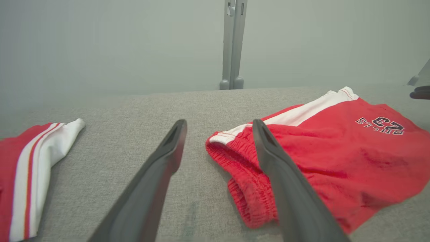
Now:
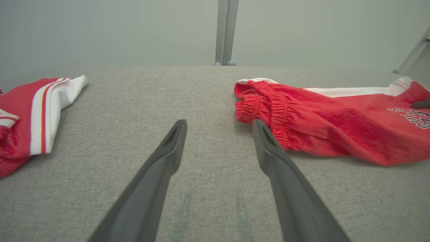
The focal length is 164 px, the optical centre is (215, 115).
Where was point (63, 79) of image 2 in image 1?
[56, 125]
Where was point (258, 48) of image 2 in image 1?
[268, 62]
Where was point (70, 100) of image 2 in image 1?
[63, 152]
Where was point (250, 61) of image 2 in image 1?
[259, 76]
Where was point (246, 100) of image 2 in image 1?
hidden
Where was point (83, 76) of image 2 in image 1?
[79, 120]
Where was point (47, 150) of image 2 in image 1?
[31, 234]
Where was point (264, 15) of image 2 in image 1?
[273, 29]
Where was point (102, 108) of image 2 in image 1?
[98, 162]
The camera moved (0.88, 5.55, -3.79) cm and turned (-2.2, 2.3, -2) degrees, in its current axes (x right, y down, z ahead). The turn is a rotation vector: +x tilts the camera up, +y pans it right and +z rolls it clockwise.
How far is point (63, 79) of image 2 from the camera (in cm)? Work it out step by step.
Same point in image 1: (56, 125)
Lens distortion: too large to triangulate
Depth by eye ≈ 25.0 cm
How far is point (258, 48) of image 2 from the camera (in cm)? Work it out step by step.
Same point in image 1: (268, 62)
Lens distortion: small
Corrected for the turn = (268, 62) rotated by (2.2, -2.3, 2) degrees = (263, 57)
Parallax in y = 57 - 48 = 9 px, too small to triangulate
Depth by eye ≈ 69.1 cm
